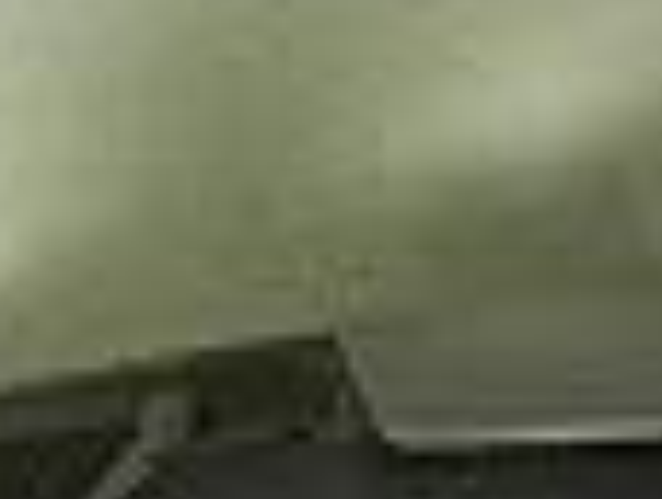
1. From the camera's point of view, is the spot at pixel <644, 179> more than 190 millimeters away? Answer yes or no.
yes
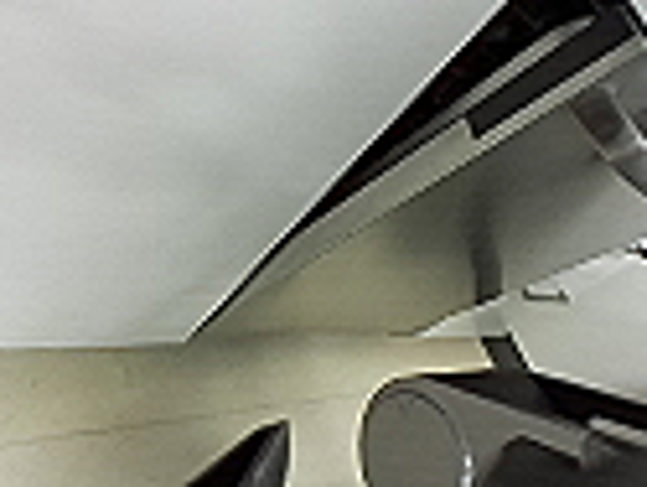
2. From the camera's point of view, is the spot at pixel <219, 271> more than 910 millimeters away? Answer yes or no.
no
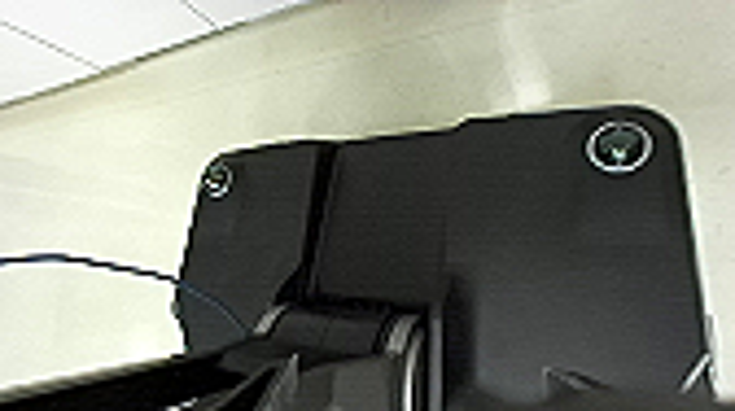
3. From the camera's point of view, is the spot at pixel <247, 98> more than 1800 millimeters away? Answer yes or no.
no
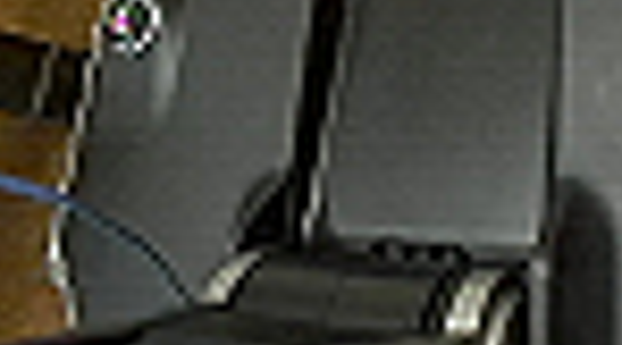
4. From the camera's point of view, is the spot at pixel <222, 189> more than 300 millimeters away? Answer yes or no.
yes
